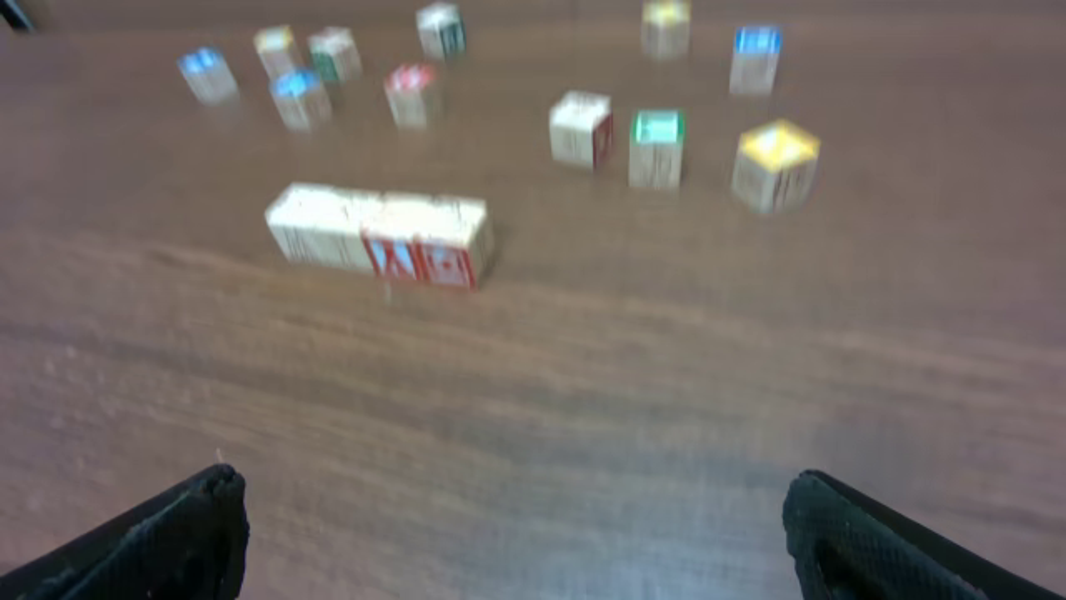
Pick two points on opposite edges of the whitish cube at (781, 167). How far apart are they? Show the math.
Real size ≈ 3.9 cm
Endpoints: (736, 159), (813, 174)
Size in pixels = sqrt((813 - 736)^2 + (174 - 159)^2) = 78 px
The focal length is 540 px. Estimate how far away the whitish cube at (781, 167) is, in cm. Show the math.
Distance from the camera = focal length * real size / size in pixels = 540 * 3.9 / 78 = 27.0 cm
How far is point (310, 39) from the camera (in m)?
0.586
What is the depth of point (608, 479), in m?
0.199
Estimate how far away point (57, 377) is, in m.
0.270
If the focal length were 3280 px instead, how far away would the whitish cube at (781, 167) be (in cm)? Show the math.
Distance from the camera = focal length * real size / size in pixels = 3280 * 3.9 / 78 = 164.0 cm
